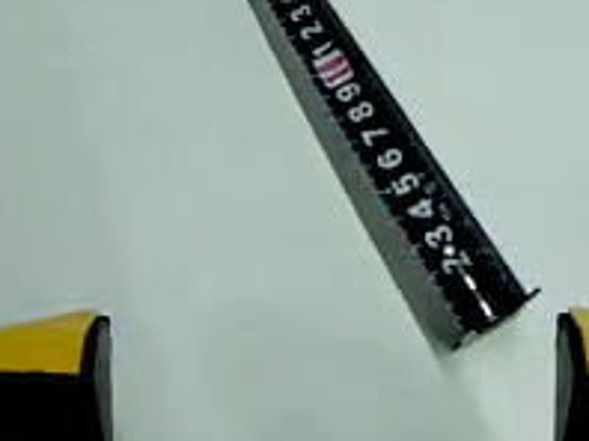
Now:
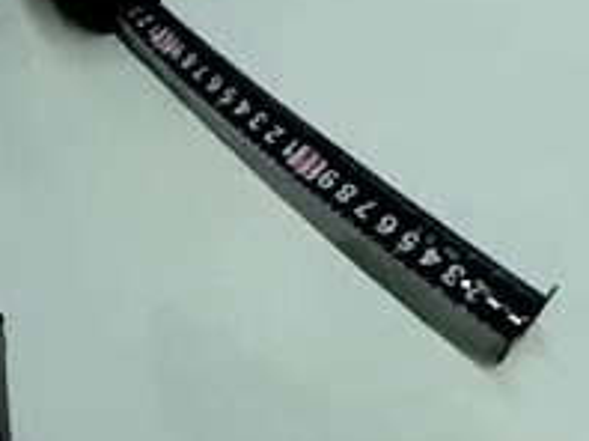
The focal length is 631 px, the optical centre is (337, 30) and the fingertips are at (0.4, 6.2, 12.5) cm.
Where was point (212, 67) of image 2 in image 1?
out of view
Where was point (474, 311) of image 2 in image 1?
[443, 285]
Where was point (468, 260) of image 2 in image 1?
[459, 225]
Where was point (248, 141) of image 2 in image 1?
[283, 32]
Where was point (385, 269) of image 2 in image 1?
[370, 208]
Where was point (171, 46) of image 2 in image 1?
out of view
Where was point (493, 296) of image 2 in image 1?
[472, 274]
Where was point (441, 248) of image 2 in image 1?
[436, 203]
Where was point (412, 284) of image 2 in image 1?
[390, 234]
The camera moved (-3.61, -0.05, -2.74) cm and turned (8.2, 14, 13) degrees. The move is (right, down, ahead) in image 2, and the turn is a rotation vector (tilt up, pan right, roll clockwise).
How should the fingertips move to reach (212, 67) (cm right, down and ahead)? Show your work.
In image 1: out of view, so can't triangulate
Estimated depth ~ 28.1 cm
Right of the camera = (x - centre x) * depth / focal length = (212 - 337) * 28.1 / 631 = -5.6 cm
Down from the camera = (y - centre y) * depth / focal length = (67 - 30) * 28.1 / 631 = 1.6 cm
Offset = (right, down, depth) - fingertips = (-5.6, 1.6, 28.1) - (0.4, 6.2, 12.5) = (-6.0, -4.6, 15.6) cm
Between the fingers? no
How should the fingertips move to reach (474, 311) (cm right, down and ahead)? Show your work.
In image 1: (443, 285)
Lens distortion: significant, but it mostly cancels in the depth
Corrected for the turn = (443, 285) rotated by (-8.2, -14, -13) degrees = (358, 374)
Disparity in x = 358 - 474 = -116 px
Pixels from centre = 358 - 337 = 21 px
Depth = (focal length * move right - pixels from centre * move ahead) / disparity = (631 * (-3.61) - 21 * (-2.74)) / (-116) = (-2277.91 - (-57.54)) / (-116) = -2220.37 / (-116) = 19.1 cm
Right of the camera ~ 4.5 cm
Down from the camera ~ 9.3 cm
Offset = (right, down, depth) - fingertips = (4.5, 9.3, 19.1) - (0.4, 6.2, 12.5) = (4.1, 3.1, 6.6) cm
Between the fingers? no
